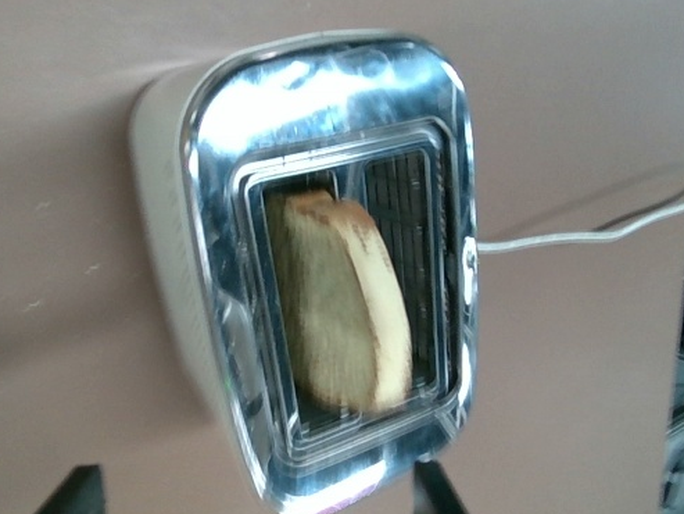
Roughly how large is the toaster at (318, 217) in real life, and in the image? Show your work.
True span ≈ 23.7 cm
Opposite edges: (276, 41), (382, 483)
Span in the image = sqrt((382 - 276)^2 + (483 - 41)^2) = 455 px
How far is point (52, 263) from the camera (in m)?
0.38
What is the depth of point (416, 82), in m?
0.25
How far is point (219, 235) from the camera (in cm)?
22.9
